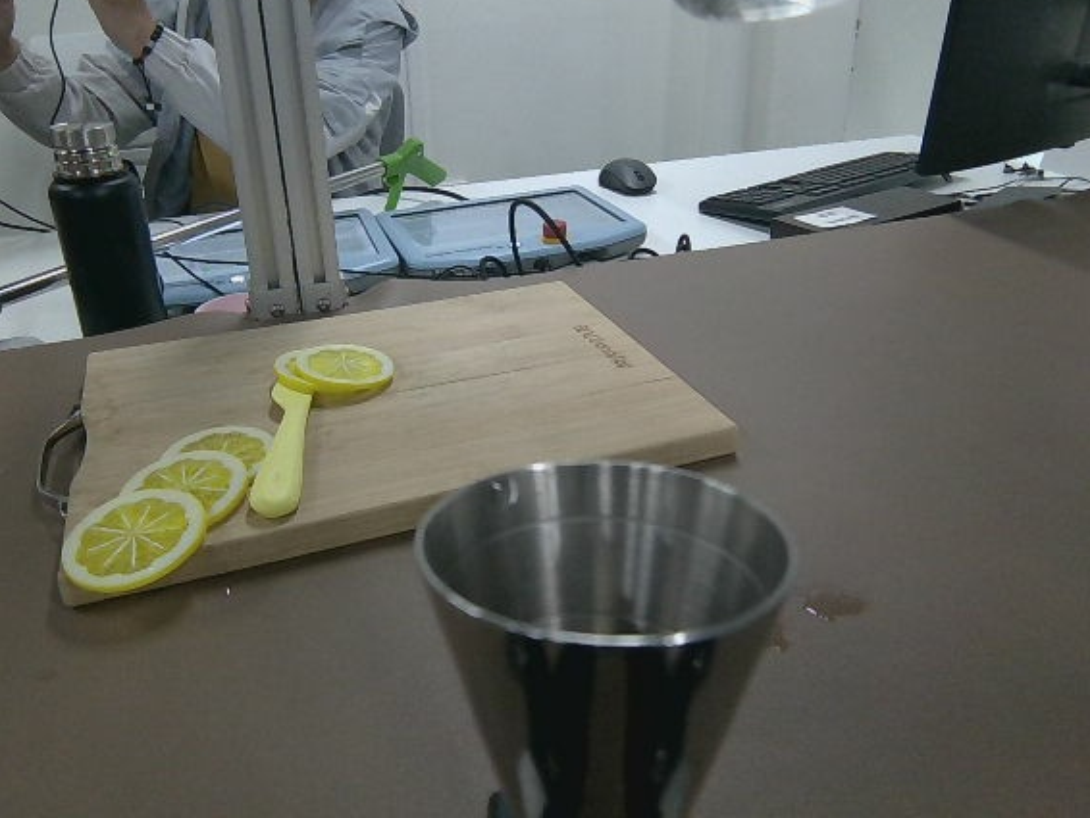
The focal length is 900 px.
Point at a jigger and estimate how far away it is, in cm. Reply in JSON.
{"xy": [607, 595], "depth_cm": 13.9}
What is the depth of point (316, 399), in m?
0.51
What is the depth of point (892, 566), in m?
0.39
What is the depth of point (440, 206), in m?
1.18
